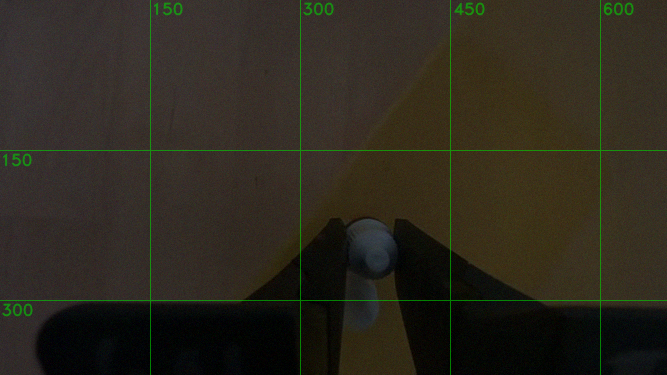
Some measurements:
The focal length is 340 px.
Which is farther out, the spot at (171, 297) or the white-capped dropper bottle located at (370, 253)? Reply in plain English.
The spot at (171, 297) is the farther one.
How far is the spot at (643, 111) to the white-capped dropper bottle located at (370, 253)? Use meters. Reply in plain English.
It comes to 0.178 meters.
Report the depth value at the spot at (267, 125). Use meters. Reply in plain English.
About 0.143 meters.
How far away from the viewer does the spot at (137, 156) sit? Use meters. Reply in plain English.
Its depth is about 0.135 meters.
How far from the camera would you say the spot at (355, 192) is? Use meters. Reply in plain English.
I'd say 0.147 meters.
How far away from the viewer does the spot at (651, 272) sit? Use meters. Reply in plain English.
Its depth is about 0.168 meters.
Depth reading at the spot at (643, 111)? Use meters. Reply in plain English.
Somewhere near 0.170 meters.
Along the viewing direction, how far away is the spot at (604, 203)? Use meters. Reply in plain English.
Approximately 0.165 meters.
